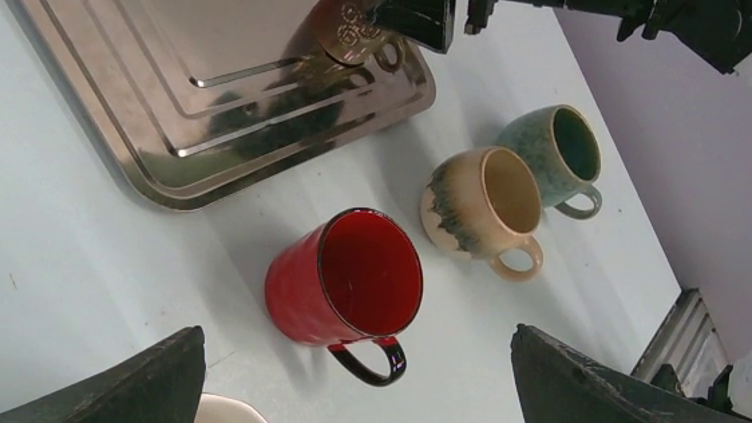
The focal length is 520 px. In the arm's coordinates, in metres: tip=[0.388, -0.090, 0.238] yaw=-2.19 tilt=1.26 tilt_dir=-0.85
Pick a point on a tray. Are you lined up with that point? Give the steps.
Tray: at (194, 67)
Where the gripper would land if lowered straight down: (151, 396)
Gap right in the image ≈ 0.002 m
Gap up in the image ≈ 0.246 m
Image right, in the arm's axes = (cos(yaw), sin(yaw)) = (cos(-2.19), sin(-2.19)) = (-0.580, -0.814)
Image up, in the arm's axes = (-sin(yaw), cos(yaw)) = (0.814, -0.580)
Move = gap right × image right + gap up × image up = 0.002 × (-0.580, -0.814) + 0.246 × (0.814, -0.580) = (0.199, -0.144) m
Goal = tip + move = (0.388, -0.090) + (0.199, -0.144) = (0.587, -0.234) m
Distance to move = √(0.199² + (-0.144)²) = 0.246 m
Lined up (within 0.02 m)? 0.246 ≥ 0.02, so no
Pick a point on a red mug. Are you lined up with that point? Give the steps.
Red mug: at (347, 285)
Where the gripper would land if lowered straight down: (151, 396)
Gap right in the image ≈ 0.141 m
Gap up in the image ≈ 0.094 m
Image right, in the arm's axes = (cos(yaw), sin(yaw)) = (cos(-2.19), sin(-2.19)) = (-0.580, -0.814)
Image up, in the arm's axes = (-sin(yaw), cos(yaw)) = (0.814, -0.580)
Move = gap right × image right + gap up × image up = 0.141 × (-0.580, -0.814) + 0.094 × (0.814, -0.580) = (-0.005, -0.169) m
Goal = tip + move = (0.388, -0.090) + (-0.005, -0.169) = (0.383, -0.259) m
Distance to move = √((-0.005)² + (-0.169)²) = 0.169 m
Lined up (within 0.02 m)? 0.169 ≥ 0.02, so no
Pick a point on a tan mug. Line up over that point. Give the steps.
Tan mug: at (340, 27)
Where the gripper would land if lowered straight down: (151, 396)
Gap right in the image ≈ 0.112 m
Gap up in the image ≈ 0.318 m
Image right, in the arm's axes = (cos(yaw), sin(yaw)) = (cos(-2.19), sin(-2.19)) = (-0.580, -0.814)
Image up, in the arm's axes = (-sin(yaw), cos(yaw)) = (0.814, -0.580)
Move = gap right × image right + gap up × image up = 0.112 × (-0.580, -0.814) + 0.318 × (0.814, -0.580) = (0.194, -0.276) m
Goal = tip + move = (0.388, -0.090) + (0.194, -0.276) = (0.582, -0.366) m
Distance to move = √(0.194² + (-0.276)²) = 0.337 m
Lined up before moving (within 0.02 m)? 0.337 ≥ 0.02, so no
